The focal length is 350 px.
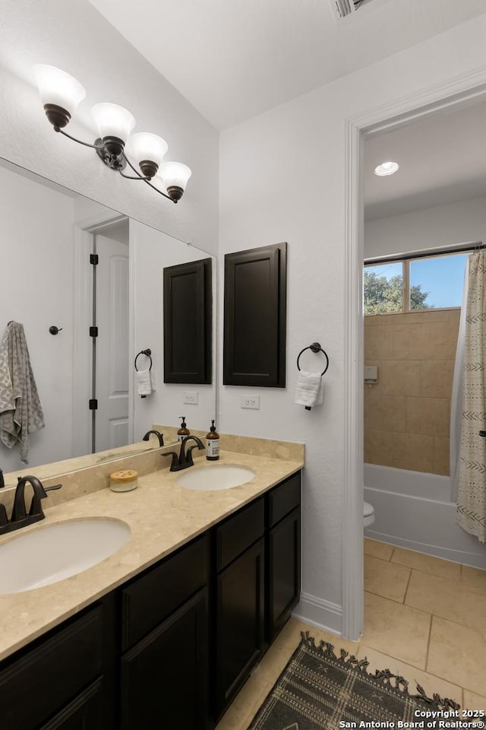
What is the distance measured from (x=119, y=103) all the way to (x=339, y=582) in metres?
2.47

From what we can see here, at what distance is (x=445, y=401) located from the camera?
2922 millimetres

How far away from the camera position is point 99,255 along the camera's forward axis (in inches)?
57.4

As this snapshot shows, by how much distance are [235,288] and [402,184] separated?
1629mm

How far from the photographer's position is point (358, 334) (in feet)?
5.63

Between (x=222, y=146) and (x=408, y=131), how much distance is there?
1104 millimetres

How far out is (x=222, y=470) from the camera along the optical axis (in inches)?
71.9

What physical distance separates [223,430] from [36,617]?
4.74 feet

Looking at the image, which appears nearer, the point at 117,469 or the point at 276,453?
the point at 117,469

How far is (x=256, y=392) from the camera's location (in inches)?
78.3

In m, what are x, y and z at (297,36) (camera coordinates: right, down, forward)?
(0.24, -1.44, 1.53)

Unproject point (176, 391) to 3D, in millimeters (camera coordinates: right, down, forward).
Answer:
(-367, 145, 1913)

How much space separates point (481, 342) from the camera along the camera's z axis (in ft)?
7.99

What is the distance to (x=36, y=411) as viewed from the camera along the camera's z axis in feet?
4.11

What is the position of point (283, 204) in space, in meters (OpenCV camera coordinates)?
(0.22, -0.88, 1.91)

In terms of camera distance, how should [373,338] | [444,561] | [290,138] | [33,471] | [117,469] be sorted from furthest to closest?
[373,338]
[444,561]
[290,138]
[117,469]
[33,471]

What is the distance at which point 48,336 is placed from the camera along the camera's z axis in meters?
1.28

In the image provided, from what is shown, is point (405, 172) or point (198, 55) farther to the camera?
point (405, 172)

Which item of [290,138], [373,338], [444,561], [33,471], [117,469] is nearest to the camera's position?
[33,471]

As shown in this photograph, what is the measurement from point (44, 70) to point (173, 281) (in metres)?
0.96

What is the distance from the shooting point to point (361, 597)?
1.74m

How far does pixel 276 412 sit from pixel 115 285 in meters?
1.05

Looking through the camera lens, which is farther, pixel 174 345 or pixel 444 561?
pixel 444 561
